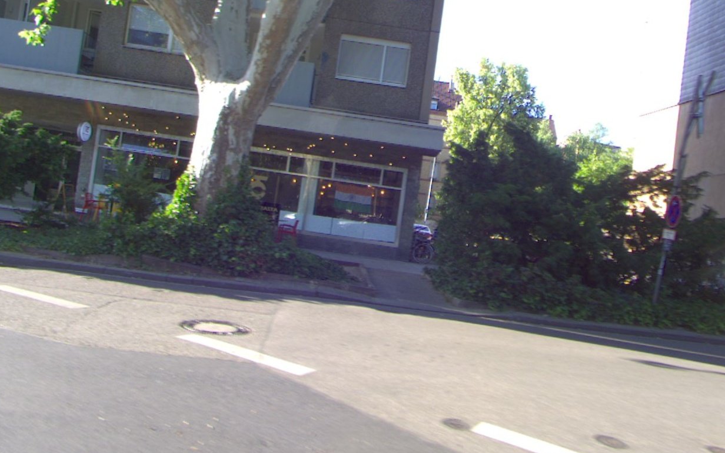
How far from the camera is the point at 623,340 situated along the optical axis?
935cm

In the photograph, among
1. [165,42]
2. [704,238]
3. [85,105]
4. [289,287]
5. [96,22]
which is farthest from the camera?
[165,42]

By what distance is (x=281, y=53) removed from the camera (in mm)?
10041

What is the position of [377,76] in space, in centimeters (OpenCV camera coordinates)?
(49, -459, 1828)

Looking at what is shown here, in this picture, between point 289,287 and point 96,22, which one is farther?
point 96,22

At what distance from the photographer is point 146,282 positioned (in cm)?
922

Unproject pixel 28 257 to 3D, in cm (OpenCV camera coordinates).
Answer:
(-551, 48, 994)

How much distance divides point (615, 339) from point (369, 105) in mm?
11066

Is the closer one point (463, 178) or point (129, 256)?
point (129, 256)

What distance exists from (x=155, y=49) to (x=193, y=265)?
11.0 meters

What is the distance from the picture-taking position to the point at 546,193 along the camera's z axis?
35.6ft

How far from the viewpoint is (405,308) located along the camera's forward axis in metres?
9.83

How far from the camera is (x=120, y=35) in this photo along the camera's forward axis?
18.5m

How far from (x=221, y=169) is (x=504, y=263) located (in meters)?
5.68

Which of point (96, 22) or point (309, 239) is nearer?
point (309, 239)

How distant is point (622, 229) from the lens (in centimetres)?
1199

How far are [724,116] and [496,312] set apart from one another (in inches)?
766

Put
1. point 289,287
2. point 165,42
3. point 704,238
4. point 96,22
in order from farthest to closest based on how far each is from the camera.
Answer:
point 165,42 → point 96,22 → point 704,238 → point 289,287

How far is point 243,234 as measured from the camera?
1027 cm

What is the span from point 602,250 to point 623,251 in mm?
940

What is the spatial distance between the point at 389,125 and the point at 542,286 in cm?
767

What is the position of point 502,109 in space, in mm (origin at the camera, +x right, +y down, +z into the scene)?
(15006, -12035, 60842)

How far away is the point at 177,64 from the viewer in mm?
18431
